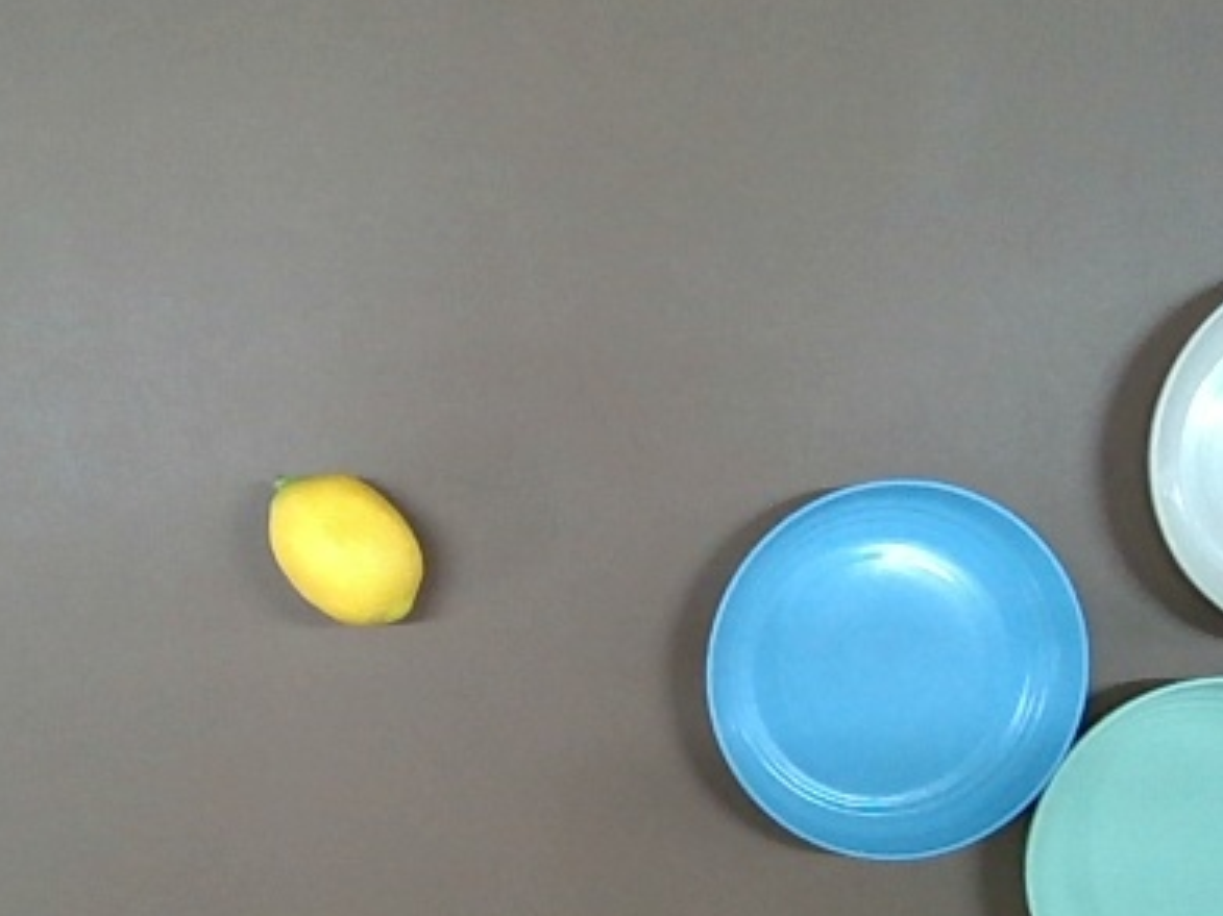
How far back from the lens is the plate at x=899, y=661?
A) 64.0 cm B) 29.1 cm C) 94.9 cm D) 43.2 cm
A) 64.0 cm
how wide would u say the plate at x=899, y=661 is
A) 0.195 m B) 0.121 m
A) 0.195 m
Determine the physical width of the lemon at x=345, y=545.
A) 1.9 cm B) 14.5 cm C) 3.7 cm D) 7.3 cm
D) 7.3 cm
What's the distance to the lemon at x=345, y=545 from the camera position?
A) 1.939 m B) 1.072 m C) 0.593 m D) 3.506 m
C) 0.593 m
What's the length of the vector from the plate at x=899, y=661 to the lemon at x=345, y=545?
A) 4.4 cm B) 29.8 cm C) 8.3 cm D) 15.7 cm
B) 29.8 cm
